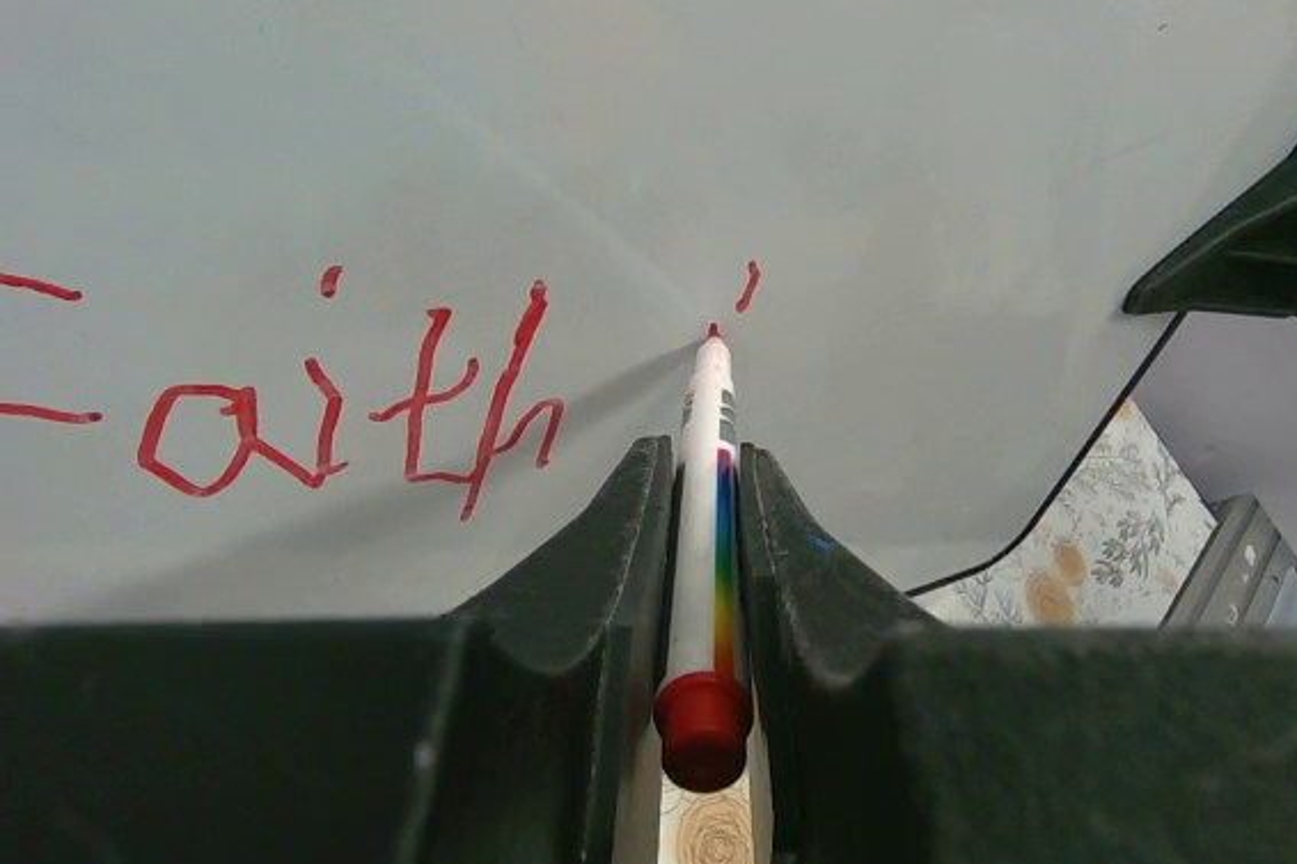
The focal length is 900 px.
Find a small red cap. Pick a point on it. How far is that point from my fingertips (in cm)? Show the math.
Where the fingertips would meet: pixel (706, 465), depth: about 14.9 cm
Small red cap: pixel (704, 709), depth: about 8.9 cm
Forward = object depth - fingertip depth = 8.9 - 14.9 = -6.0 cm
Right of the fingertips: about 0.0 cm
Down from the fingertips: about 1.7 cm
Total distance = sqrt(forward^2 + right^2 + down^2) = sqrt((-6.0)^2 + 0.0^2 + 1.7^2) = 6.2 cm
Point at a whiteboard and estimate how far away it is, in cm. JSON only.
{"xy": [940, 60], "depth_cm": 19.3}
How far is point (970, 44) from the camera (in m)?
0.195
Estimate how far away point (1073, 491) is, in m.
0.576
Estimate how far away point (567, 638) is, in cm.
7.2
